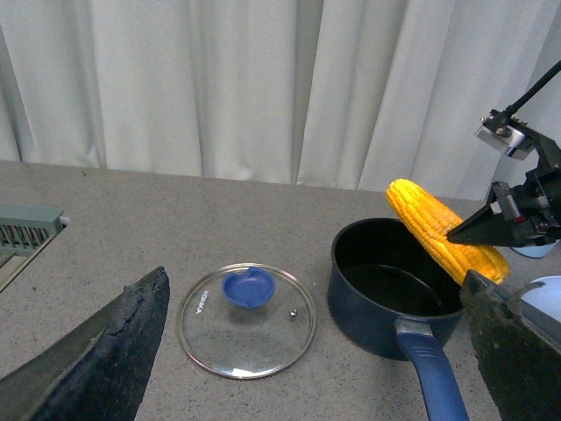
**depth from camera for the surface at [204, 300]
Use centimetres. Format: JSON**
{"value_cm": 44.5}

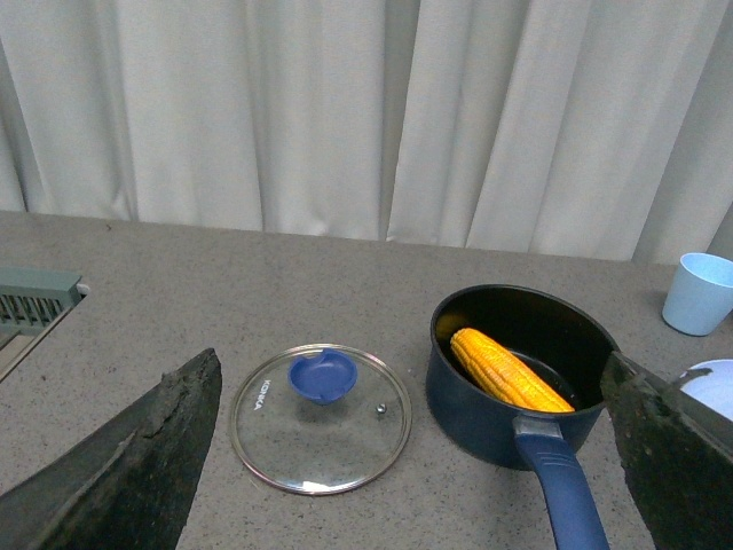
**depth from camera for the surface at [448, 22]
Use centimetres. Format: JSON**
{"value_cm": 53.4}

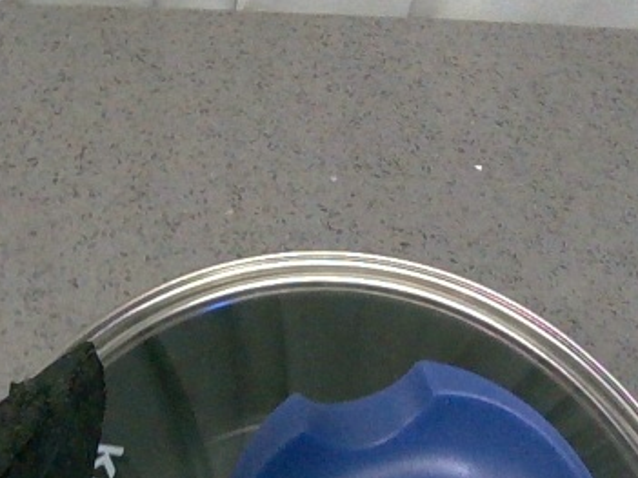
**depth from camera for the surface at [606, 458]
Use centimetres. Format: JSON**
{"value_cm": 16.3}

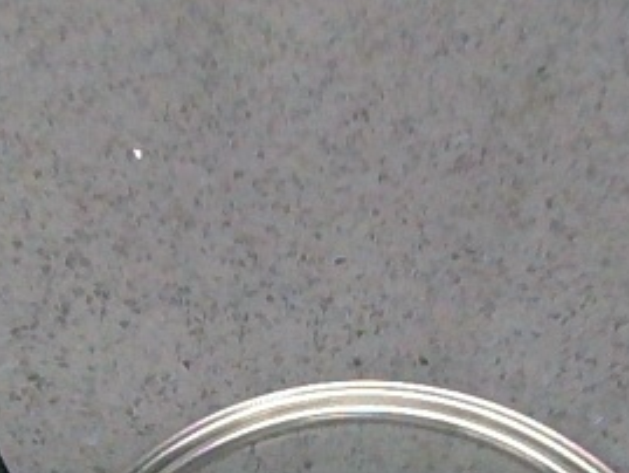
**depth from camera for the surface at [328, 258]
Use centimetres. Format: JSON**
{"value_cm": 27.3}

